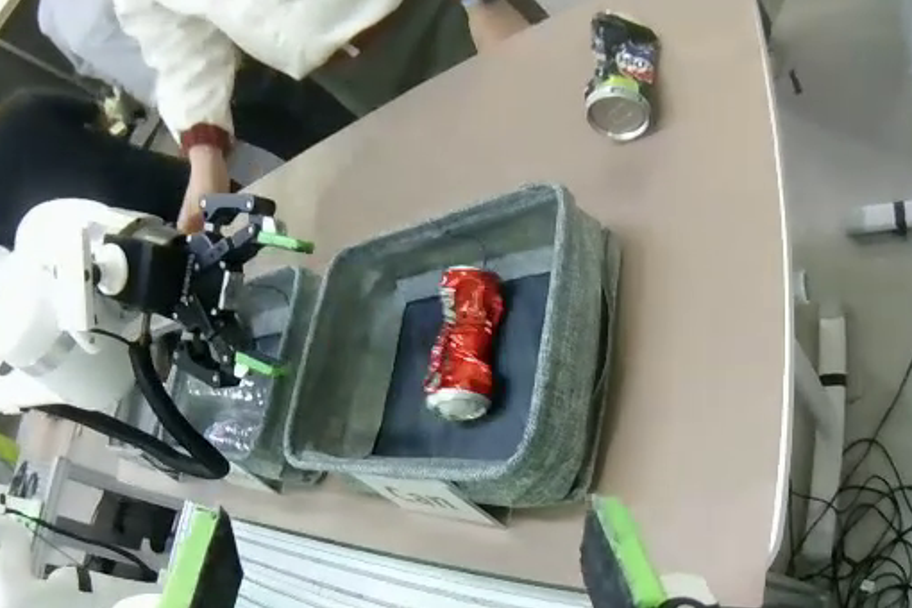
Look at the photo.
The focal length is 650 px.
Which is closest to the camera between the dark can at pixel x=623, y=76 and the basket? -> The basket.
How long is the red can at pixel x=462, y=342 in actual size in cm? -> 12.6 cm.
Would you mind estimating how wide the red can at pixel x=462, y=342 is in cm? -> 4.6 cm.
